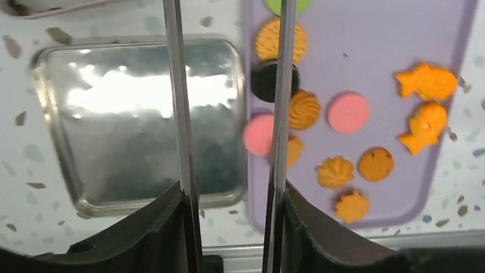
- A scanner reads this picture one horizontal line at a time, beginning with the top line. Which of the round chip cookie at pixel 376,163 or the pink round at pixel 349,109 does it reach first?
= the pink round
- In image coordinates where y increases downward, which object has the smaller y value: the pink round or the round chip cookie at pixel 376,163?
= the pink round
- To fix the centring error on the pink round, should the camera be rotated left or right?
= right
